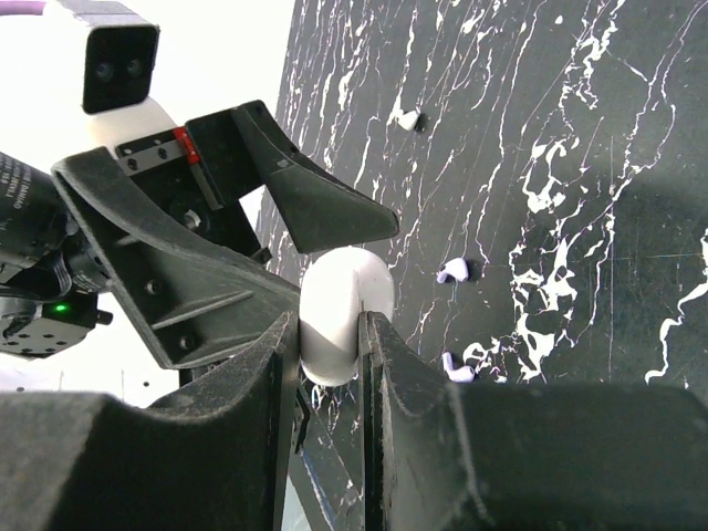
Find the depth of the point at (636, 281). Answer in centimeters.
That's 20.1cm.
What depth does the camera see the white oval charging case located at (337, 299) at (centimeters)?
14.0cm.
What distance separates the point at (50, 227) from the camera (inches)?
9.3in, roughly.
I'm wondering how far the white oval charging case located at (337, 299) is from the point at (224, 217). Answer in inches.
About 5.8in, straight-line.
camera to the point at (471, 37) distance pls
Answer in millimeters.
Roughly 310mm.
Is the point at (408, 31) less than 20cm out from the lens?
no
